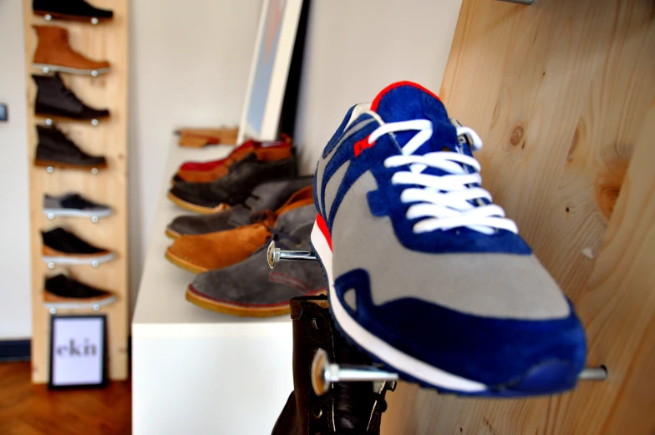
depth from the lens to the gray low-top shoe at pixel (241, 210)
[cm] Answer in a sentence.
The gray low-top shoe at pixel (241, 210) lies at roughly 106.5 cm from the camera.
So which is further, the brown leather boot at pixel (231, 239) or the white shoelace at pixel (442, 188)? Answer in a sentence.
From the camera's viewpoint, the farther of the brown leather boot at pixel (231, 239) and the white shoelace at pixel (442, 188) is the brown leather boot.
